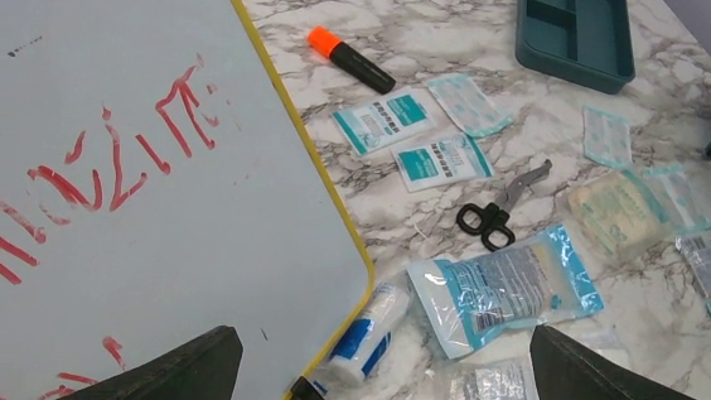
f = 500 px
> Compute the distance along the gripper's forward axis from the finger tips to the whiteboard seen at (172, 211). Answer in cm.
About 11.0 cm along the axis.
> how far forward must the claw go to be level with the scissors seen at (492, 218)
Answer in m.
0.277 m or so.
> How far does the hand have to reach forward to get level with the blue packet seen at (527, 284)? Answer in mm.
200 mm in the pointing direction.
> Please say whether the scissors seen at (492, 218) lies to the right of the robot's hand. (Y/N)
Y
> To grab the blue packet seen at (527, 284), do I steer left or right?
Right, judging by the image.
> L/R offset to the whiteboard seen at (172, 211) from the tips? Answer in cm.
Just about 11.7 cm to the left.
